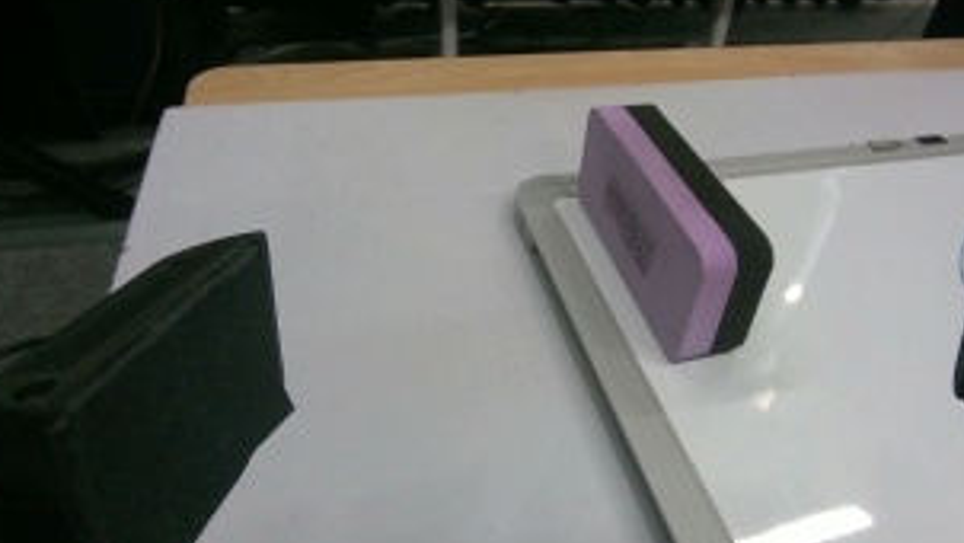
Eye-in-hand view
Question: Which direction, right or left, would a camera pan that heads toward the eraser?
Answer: right

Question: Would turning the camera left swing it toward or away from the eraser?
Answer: away from

